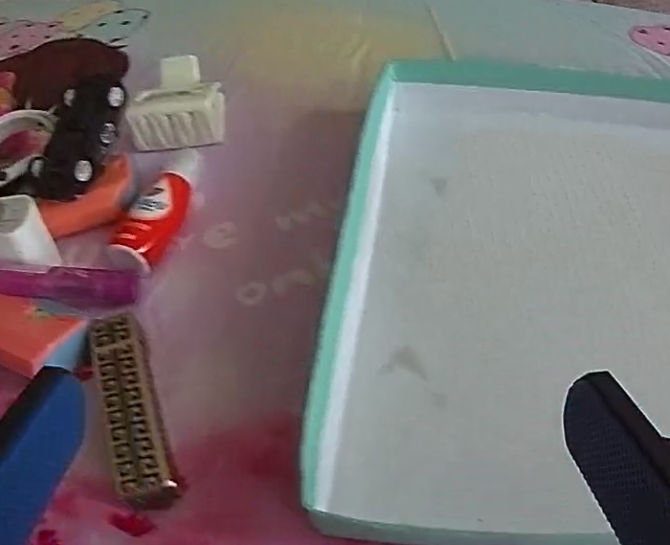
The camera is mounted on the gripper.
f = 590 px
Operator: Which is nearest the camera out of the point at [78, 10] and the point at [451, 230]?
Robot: point at [451, 230]
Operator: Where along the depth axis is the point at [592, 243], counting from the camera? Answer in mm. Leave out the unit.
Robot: 245
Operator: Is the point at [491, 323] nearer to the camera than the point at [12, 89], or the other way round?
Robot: point at [491, 323]
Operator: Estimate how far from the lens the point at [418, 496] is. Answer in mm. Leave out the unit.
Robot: 187
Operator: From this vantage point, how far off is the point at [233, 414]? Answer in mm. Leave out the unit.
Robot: 215
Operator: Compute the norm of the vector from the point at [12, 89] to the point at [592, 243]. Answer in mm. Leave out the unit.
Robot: 385
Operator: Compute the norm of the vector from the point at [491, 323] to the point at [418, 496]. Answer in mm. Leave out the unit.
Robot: 75
